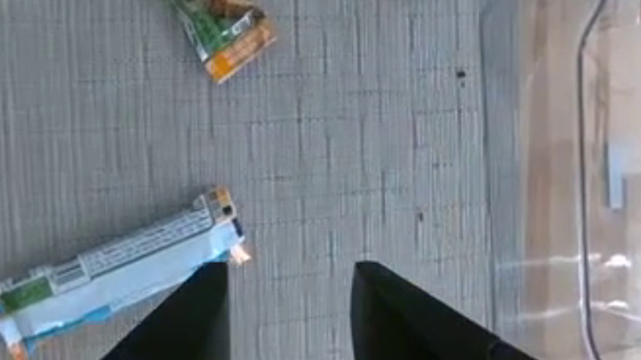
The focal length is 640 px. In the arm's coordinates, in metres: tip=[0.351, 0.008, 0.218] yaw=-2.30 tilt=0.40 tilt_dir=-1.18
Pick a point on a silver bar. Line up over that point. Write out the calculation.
Silver bar: pixel (114, 272)
Spot straight below the gripper: (173, 213)
Gap right in the picture ~ -0.030 m
Gap up in the picture ~ -0.028 m
Picture right, in the arm's axes = (cos(yaw), sin(yaw)) = (cos(-2.30), sin(-2.30)) = (-0.666, -0.746)
Picture up, in the arm's axes = (-sin(yaw), cos(yaw)) = (0.746, -0.666)
Move = gap right * picture right + gap up * picture up = -0.030 * (-0.666, -0.746) + (-0.028) * (0.746, -0.666) = (-0.001, 0.041) m
Goal = tip + move = (0.351, 0.008) + (-0.001, 0.041) = (0.350, 0.049) m
Length of the move = sqrt((-0.001)**2 + 0.041**2) = 0.041 m
Lined up to begin with (within 0.02 m)? 0.041 >= 0.02, so no
